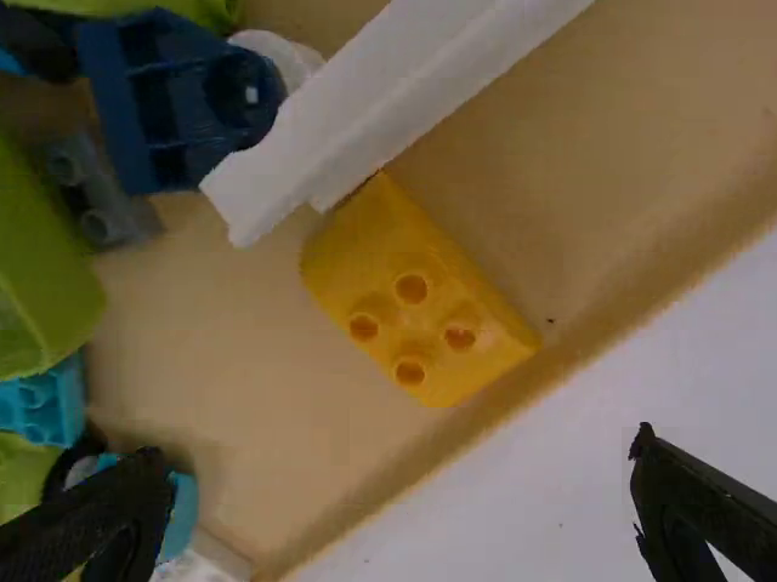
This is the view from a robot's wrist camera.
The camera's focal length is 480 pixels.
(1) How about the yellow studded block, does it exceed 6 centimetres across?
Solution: Nope.
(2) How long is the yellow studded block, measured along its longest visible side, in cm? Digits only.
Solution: 5.9
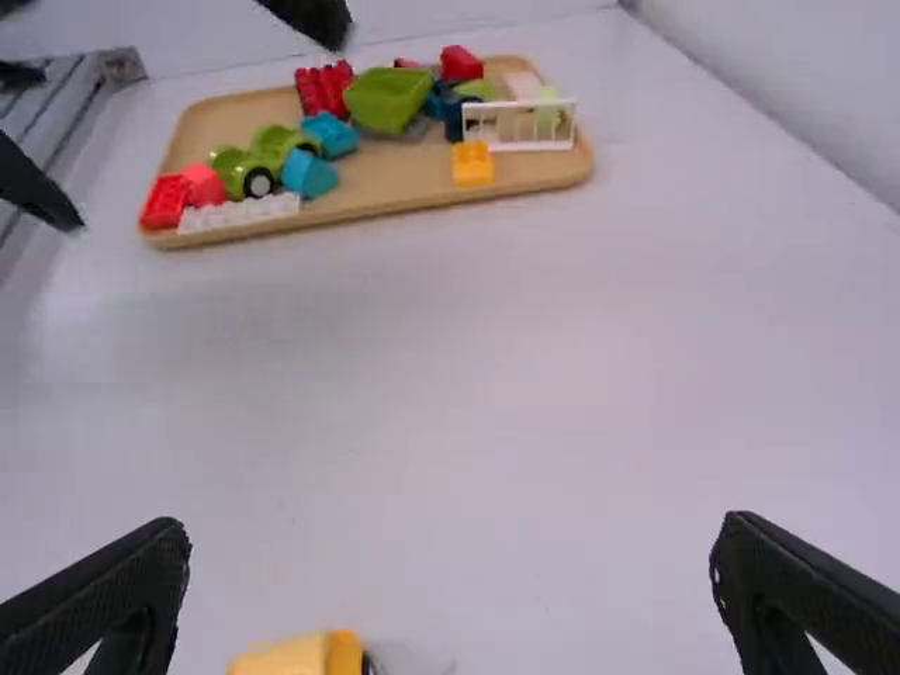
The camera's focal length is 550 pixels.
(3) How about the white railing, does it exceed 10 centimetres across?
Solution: Nope.
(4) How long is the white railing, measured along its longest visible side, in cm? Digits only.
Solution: 9.7
